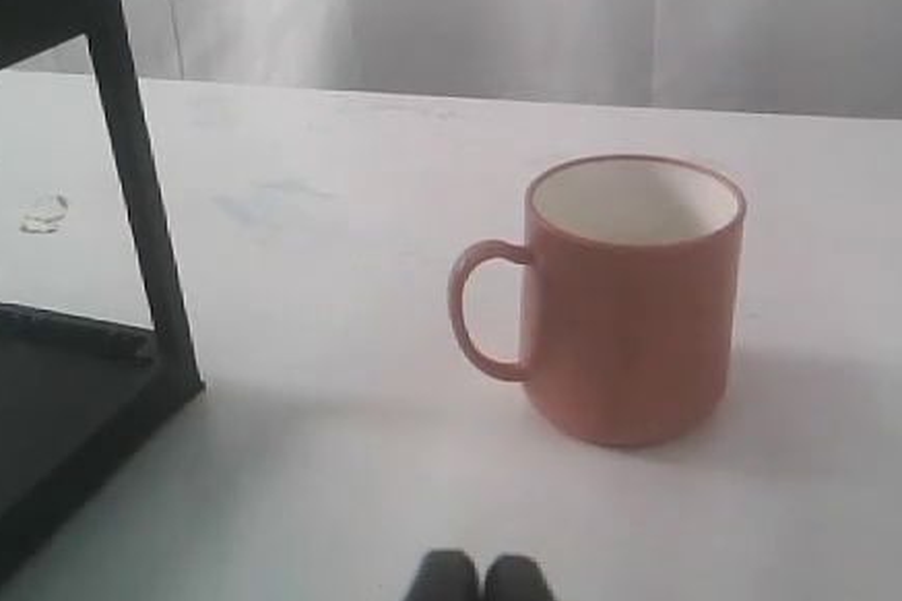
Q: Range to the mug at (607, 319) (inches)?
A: About 14.4 inches
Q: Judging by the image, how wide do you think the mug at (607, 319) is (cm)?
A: About 10.8 centimeters
